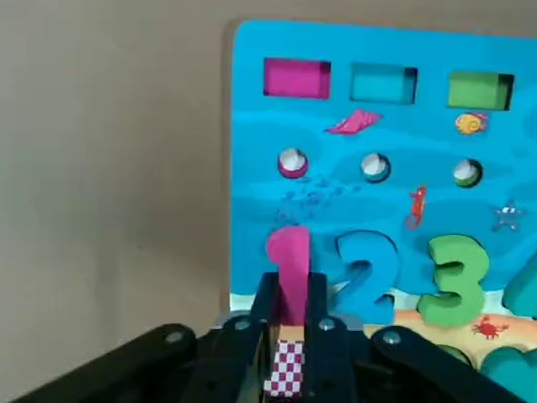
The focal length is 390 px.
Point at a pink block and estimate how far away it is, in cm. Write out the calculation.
Position in the image: (287, 243)
Opposite edges: (288, 226), (288, 324)
Size in pixels = 324 - 226 = 98 px
Physical size ≈ 3.9 cm
Distance = focal length * physical size / size in pixels = 390 * 3.9 / 98 = 15.5 cm
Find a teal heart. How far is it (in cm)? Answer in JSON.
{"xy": [533, 373], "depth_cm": 16.8}
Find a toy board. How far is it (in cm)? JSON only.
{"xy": [445, 172], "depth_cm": 15.1}
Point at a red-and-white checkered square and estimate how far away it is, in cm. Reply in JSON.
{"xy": [285, 383], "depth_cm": 17.6}
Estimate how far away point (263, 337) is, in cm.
11.4
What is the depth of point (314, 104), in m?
0.145
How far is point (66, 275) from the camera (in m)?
0.166
